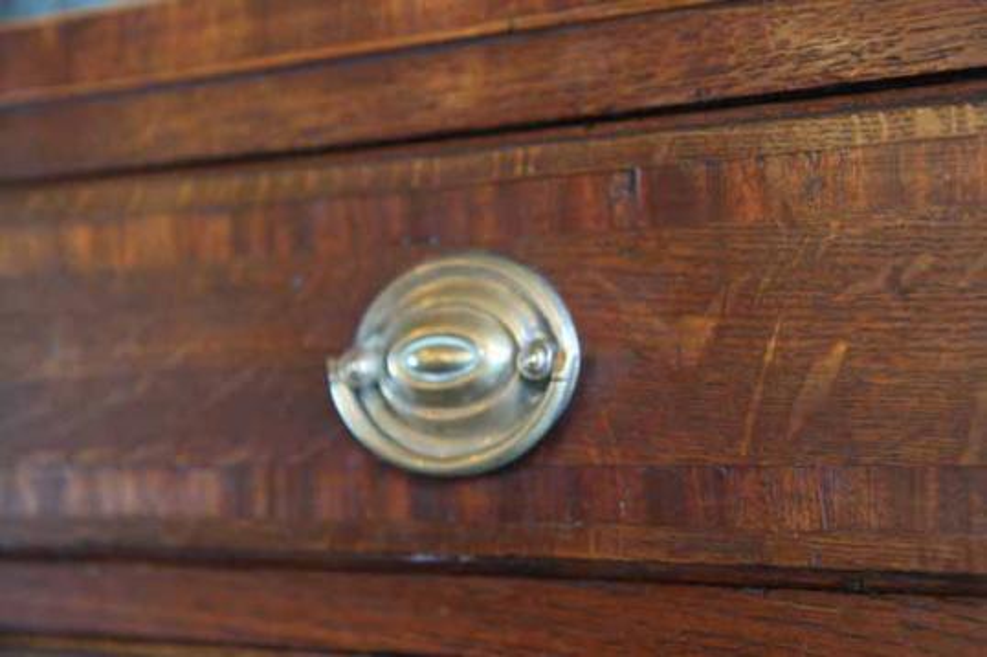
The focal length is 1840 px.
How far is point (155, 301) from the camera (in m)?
0.51
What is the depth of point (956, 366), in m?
0.43
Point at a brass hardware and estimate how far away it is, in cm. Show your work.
Position in the image: (457, 366)
Opposite edges: (343, 421), (567, 311)
Size in pixels = sqrt((567 - 343)**2 + (421 - 311)**2) = 250 px
True size ~ 6.3 cm
Distance = focal length * true size / size in pixels = 1840 * 6.3 / 250 = 46.4 cm
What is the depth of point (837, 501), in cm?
43.6
